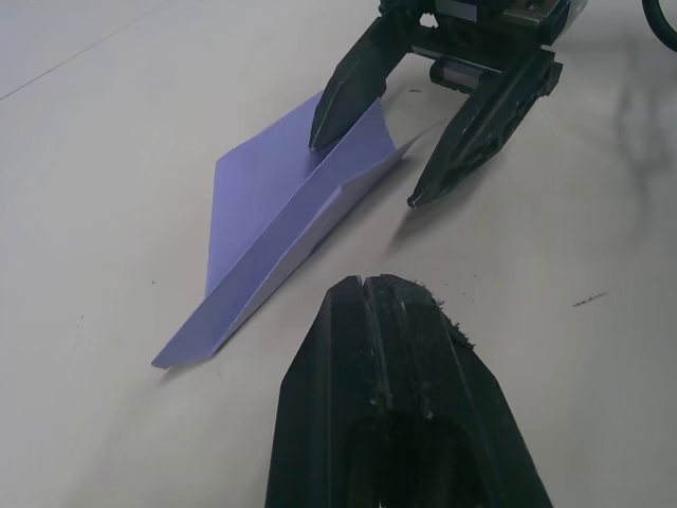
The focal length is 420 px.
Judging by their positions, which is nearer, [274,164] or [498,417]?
[498,417]

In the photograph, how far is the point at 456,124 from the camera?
0.492 ft

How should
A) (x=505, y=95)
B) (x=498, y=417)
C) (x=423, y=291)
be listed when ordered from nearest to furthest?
1. (x=498, y=417)
2. (x=423, y=291)
3. (x=505, y=95)

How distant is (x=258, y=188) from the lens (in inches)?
7.85

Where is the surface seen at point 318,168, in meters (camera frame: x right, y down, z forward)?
(-0.008, -0.035, 0.172)

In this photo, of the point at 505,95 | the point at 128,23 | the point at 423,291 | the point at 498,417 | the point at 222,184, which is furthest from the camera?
the point at 128,23

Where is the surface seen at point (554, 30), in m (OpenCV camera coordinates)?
(0.082, -0.085, 0.156)

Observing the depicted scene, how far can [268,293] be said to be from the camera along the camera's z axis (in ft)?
0.551

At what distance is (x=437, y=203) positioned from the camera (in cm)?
18.6

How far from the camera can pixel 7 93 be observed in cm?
27.9

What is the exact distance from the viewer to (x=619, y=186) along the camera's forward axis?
0.604 ft

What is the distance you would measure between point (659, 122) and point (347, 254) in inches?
6.67

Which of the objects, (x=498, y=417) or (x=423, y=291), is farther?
(x=423, y=291)

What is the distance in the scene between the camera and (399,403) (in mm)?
59

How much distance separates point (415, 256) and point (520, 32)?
0.315 feet

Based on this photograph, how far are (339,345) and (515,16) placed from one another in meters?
0.154

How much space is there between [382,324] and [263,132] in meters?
0.176

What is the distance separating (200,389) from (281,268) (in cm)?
5.5

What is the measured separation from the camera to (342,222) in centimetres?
18.6

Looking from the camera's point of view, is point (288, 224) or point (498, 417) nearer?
point (498, 417)

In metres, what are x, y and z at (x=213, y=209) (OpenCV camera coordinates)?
(-0.060, -0.021, 0.199)

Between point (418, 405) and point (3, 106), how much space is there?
33.6cm

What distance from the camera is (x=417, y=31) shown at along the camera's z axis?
0.634 feet
